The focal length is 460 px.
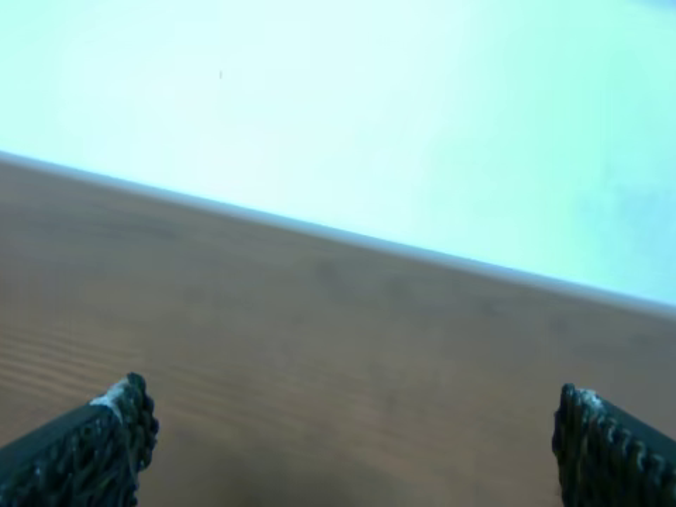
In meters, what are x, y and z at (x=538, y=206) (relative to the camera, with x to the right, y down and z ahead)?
(0.258, -0.061, 0.575)

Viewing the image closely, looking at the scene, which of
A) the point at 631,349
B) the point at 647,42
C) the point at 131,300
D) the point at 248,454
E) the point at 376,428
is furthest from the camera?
the point at 631,349

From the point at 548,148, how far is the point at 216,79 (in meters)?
0.407

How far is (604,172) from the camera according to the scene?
545 millimetres

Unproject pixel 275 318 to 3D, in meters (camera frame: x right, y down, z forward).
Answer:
(-0.060, 0.064, 0.448)

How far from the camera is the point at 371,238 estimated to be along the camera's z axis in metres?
0.627

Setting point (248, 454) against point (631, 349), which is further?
point (631, 349)

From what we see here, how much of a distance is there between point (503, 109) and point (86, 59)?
0.502m

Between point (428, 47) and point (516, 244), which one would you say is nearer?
point (428, 47)

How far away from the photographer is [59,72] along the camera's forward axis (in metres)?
0.573

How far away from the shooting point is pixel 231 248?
541 millimetres

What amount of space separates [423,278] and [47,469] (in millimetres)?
517

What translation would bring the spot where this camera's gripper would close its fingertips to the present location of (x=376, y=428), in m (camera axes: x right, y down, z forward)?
(0.027, 0.104, 0.262)

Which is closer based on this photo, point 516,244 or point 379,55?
point 379,55

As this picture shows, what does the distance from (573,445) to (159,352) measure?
354mm

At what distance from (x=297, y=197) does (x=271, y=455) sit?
361mm

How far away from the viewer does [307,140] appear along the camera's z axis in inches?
22.51

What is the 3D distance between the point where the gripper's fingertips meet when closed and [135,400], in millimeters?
46

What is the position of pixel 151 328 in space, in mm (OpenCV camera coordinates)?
(-163, 66, 406)

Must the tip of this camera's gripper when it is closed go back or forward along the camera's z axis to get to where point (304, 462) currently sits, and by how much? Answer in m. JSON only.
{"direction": "forward", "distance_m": 0.226}

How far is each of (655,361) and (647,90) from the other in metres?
0.308

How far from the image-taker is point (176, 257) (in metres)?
0.506

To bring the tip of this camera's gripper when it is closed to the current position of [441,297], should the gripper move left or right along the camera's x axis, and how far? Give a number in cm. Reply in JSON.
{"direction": "right", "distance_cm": 11.9}

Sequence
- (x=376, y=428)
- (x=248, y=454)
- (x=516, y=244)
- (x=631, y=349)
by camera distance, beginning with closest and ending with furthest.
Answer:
(x=248, y=454)
(x=376, y=428)
(x=631, y=349)
(x=516, y=244)

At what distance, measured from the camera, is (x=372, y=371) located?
1.348ft

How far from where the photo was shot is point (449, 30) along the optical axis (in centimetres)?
49.4

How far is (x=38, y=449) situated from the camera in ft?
0.231
